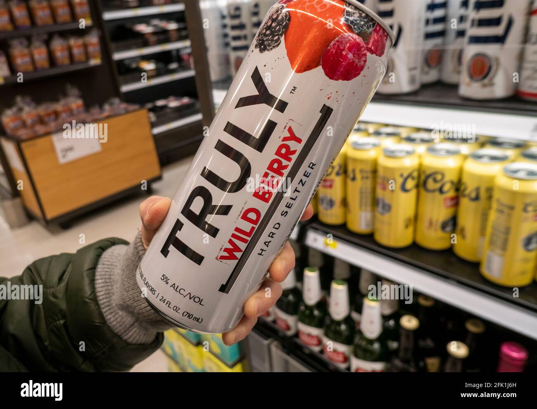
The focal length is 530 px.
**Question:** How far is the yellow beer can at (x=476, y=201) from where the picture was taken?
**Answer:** 74.1 centimeters

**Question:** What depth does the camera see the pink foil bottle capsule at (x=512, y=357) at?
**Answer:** 73.7 centimeters

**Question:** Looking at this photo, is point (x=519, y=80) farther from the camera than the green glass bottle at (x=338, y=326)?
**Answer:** no

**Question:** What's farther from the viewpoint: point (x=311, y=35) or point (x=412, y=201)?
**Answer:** point (x=412, y=201)

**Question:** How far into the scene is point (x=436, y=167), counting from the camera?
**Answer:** 75.0 centimeters

